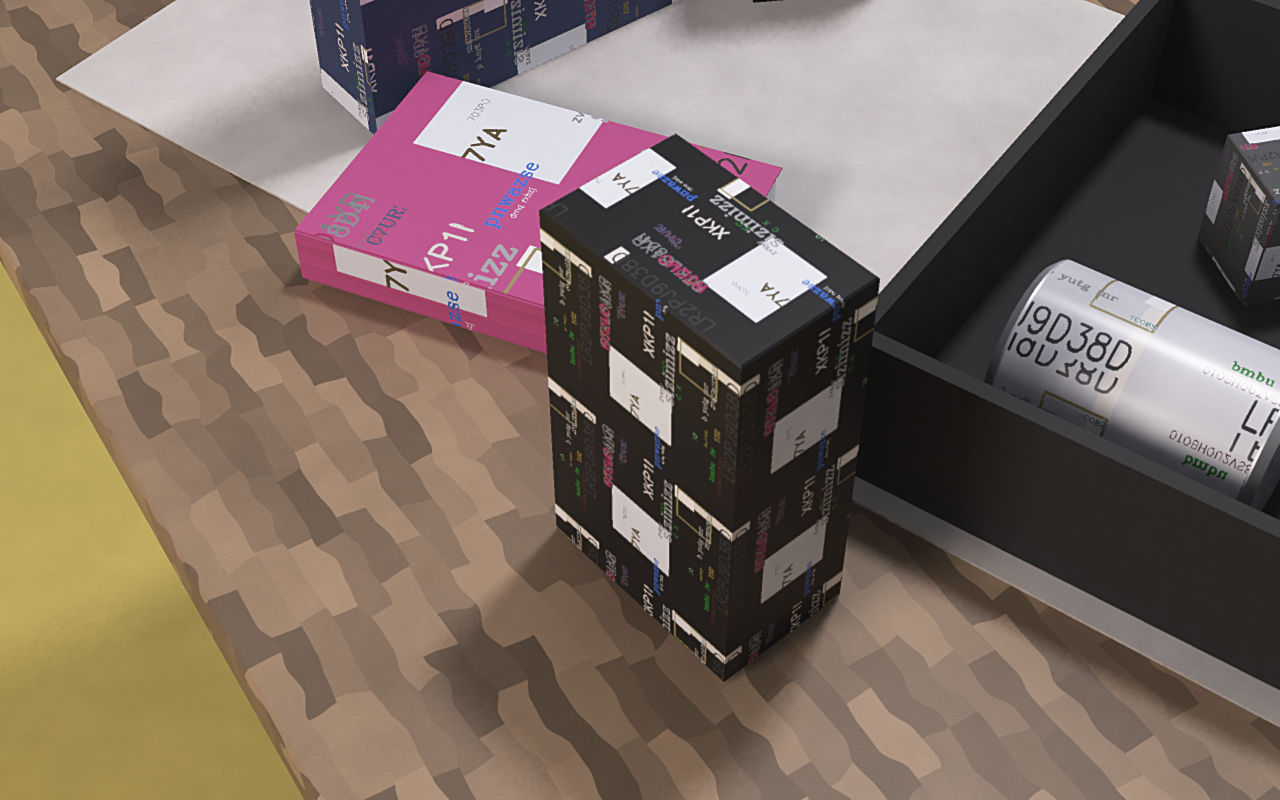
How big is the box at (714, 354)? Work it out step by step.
True size ~ 19.2 cm
Opposite edges: (704, 154), (732, 675)
Apparent size = sqrt((732 - 704)**2 + (675 - 154)**2) = 522 px
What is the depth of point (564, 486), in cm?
70.3
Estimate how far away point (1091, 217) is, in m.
0.85
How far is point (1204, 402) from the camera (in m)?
0.68
